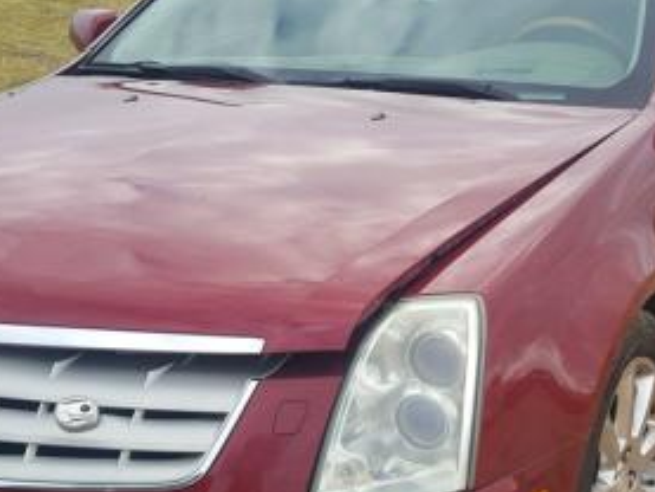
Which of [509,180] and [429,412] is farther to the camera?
[509,180]

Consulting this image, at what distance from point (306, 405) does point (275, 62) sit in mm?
1559

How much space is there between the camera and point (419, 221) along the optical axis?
257 cm

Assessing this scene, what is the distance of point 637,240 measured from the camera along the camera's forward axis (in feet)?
9.29

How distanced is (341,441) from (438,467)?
0.52 ft

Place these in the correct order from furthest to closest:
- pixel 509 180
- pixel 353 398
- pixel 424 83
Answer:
pixel 424 83 → pixel 509 180 → pixel 353 398

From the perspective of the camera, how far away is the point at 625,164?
9.60 ft

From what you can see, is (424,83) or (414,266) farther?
(424,83)

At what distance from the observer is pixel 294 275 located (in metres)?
2.39

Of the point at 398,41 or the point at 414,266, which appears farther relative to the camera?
the point at 398,41

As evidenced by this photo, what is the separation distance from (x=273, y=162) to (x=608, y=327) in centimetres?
74

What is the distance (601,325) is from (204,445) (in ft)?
2.54

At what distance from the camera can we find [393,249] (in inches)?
97.1

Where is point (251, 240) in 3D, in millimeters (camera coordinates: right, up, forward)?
(-128, 10, 2501)

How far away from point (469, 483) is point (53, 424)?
0.65m

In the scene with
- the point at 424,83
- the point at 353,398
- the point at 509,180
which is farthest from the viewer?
the point at 424,83

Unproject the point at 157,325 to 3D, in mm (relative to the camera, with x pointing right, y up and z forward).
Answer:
(-264, -123, 2288)

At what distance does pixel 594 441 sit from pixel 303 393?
0.60 meters

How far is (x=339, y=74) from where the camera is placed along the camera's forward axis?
3531 mm

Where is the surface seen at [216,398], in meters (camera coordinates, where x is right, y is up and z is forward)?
(-0.17, -0.23, 2.26)

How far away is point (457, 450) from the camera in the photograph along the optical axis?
228cm

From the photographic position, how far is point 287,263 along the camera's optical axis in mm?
2422

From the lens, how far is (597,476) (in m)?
2.70
